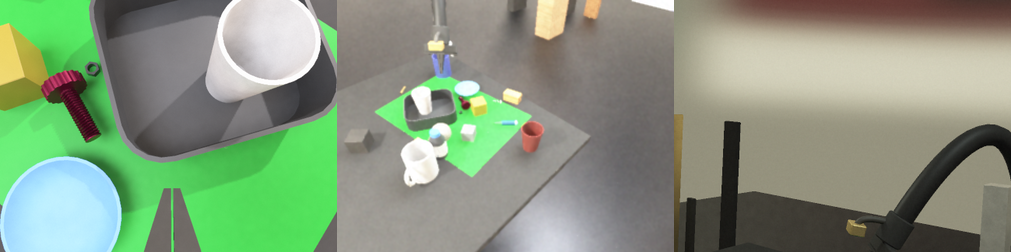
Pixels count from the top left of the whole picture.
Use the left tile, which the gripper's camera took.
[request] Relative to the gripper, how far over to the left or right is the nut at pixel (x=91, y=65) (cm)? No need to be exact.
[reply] Left 8cm
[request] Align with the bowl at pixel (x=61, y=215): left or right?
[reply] Left
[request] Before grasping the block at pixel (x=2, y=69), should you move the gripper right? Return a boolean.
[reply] False
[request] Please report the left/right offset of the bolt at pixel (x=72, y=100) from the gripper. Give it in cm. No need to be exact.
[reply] Left 9cm
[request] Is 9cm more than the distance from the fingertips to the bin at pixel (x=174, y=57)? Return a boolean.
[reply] False
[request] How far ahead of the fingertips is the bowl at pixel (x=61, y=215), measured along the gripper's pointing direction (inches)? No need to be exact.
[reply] 3in
